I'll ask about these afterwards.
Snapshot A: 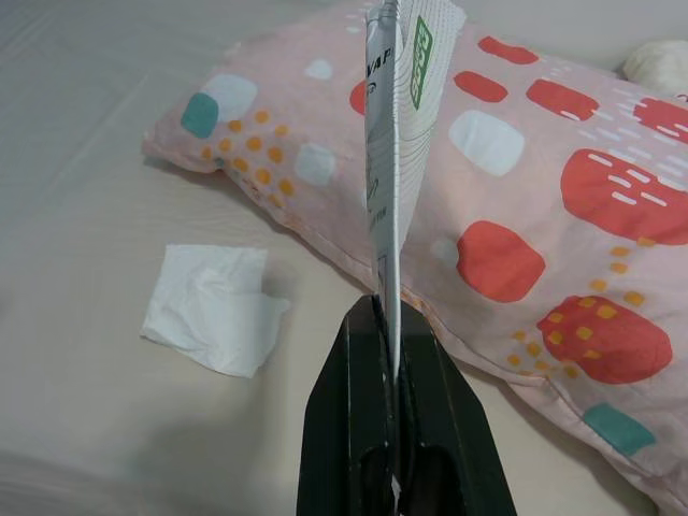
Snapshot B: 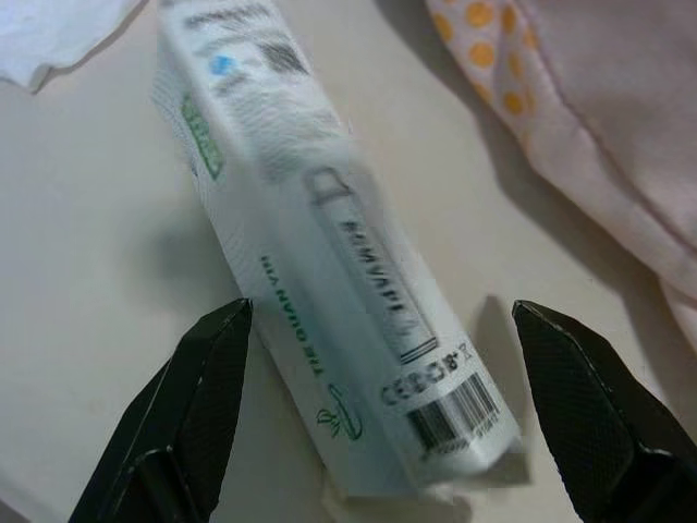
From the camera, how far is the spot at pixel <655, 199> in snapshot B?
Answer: Roughly 9.9 centimetres
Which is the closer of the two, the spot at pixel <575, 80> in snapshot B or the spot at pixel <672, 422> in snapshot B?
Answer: The spot at pixel <672, 422> in snapshot B
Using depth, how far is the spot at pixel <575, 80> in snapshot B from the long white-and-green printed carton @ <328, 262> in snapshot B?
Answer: Roughly 7.1 centimetres
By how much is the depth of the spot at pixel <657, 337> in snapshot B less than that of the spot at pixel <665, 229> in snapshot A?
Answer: 16.1 centimetres
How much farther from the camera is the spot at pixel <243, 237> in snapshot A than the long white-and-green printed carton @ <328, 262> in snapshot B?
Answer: 33.8 centimetres
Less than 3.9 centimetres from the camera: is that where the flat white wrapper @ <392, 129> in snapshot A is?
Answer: No
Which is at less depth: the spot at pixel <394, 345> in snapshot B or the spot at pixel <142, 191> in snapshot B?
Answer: The spot at pixel <394, 345> in snapshot B
